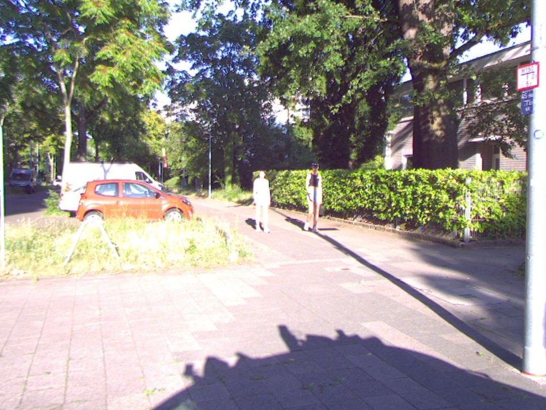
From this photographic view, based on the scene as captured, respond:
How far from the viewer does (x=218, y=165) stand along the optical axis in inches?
1775

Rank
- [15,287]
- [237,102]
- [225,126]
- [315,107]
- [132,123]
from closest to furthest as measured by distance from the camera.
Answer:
[15,287], [315,107], [237,102], [225,126], [132,123]

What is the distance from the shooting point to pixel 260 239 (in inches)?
493

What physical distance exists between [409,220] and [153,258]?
291 inches

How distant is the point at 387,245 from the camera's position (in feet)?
37.0

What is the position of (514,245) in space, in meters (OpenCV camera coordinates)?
(4.93, 0.79, 11.26)

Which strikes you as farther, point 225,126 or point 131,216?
point 225,126

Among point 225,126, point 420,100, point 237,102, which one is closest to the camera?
point 420,100

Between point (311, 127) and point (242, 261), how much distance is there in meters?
16.4

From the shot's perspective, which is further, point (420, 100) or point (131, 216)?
point (131, 216)

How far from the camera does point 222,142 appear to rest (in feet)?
132

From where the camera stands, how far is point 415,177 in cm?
1307

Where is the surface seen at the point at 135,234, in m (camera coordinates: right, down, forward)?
(-2.94, 0.61, 11.80)

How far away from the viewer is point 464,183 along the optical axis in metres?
11.4

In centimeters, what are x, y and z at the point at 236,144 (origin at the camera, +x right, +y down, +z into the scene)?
(-266, -426, 3983)

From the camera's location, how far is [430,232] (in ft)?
40.7

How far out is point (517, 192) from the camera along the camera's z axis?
1162cm

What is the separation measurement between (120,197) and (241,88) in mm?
22146

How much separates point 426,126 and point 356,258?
6734 mm

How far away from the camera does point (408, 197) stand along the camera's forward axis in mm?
13446

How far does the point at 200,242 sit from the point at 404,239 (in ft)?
14.5

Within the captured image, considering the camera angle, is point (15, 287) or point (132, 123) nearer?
point (15, 287)

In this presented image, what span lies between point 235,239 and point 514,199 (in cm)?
592
